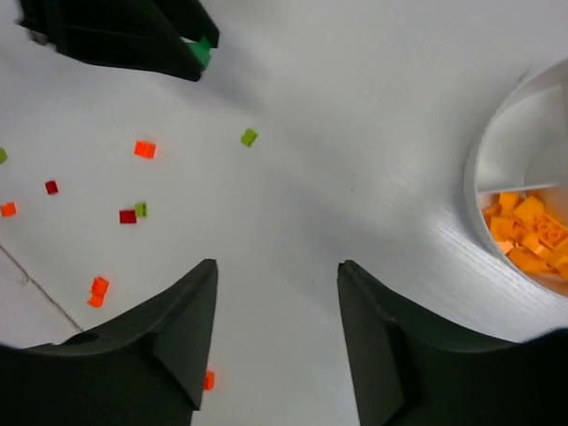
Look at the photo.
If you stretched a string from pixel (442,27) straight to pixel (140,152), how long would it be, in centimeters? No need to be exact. 32 cm.
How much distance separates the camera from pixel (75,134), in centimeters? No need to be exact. 45 cm.
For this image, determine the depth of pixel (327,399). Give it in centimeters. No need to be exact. 35 cm.
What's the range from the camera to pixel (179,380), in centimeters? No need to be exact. 9 cm.
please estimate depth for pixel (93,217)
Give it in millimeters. 445 mm.
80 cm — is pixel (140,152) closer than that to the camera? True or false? True.
